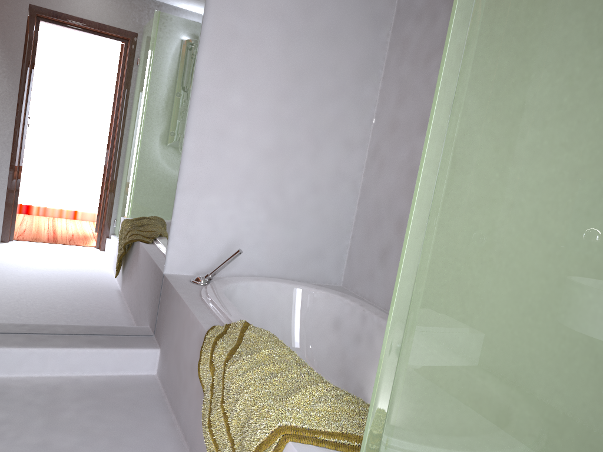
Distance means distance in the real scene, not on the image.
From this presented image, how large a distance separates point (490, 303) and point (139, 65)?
2048 mm

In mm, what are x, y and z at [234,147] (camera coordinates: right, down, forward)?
(-340, -400, 2658)

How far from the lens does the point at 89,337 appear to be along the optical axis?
2.47 metres

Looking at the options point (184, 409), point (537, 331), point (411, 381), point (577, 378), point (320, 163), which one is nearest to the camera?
point (577, 378)

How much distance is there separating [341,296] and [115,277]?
3.67 feet

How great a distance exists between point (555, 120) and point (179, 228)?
82.6 inches

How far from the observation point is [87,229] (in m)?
2.41

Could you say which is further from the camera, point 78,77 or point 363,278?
point 363,278

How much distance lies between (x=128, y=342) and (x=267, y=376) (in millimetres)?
1242

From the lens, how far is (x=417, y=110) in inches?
104

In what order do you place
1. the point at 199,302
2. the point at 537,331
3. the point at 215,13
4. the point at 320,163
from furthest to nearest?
the point at 320,163 → the point at 215,13 → the point at 199,302 → the point at 537,331

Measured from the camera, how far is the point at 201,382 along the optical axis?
5.56 feet

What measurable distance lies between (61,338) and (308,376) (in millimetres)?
1447

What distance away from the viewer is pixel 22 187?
2.26 meters

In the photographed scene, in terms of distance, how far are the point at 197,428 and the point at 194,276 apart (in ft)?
3.12

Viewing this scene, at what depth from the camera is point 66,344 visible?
7.70ft

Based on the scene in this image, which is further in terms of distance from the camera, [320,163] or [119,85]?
[320,163]

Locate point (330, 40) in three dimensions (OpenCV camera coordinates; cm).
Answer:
(15, -99, 278)

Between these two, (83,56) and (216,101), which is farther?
(216,101)

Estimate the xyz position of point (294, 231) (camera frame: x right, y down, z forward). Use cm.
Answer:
(-4, 3, 289)

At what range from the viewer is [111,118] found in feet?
7.76

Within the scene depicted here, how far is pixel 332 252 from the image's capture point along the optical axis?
3020 millimetres

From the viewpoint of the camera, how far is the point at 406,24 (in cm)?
281
